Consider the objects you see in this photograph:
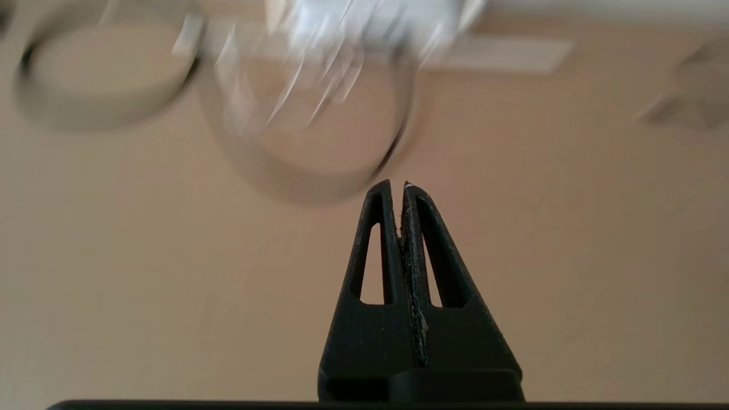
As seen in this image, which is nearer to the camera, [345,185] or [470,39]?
[345,185]

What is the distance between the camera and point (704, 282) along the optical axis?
0.34 metres

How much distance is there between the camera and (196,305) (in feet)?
1.03

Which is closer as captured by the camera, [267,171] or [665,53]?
[267,171]

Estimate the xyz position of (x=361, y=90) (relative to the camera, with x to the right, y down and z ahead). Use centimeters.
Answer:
(-0.4, -13.6, 42.5)

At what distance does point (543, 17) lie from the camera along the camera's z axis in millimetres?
512

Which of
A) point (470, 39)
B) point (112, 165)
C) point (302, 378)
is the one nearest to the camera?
point (302, 378)

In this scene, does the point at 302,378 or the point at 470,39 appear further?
the point at 470,39

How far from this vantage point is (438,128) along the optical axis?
0.41m

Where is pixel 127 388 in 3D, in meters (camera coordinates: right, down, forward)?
(-0.184, 0.140, 0.284)

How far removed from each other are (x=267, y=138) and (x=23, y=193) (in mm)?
234

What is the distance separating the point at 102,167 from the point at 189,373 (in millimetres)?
224

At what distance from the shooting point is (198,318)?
30.8 centimetres

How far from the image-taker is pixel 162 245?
335 millimetres

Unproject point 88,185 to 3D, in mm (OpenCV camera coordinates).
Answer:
(-269, -23, 356)

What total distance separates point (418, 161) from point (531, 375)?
0.22 metres

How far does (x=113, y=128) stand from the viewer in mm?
385

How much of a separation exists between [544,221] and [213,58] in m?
0.41

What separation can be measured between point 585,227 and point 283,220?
0.967ft

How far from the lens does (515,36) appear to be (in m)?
0.48

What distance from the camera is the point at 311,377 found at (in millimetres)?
289

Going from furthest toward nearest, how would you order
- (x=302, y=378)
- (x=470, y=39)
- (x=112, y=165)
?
(x=470, y=39) > (x=112, y=165) > (x=302, y=378)

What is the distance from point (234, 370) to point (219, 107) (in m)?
0.27
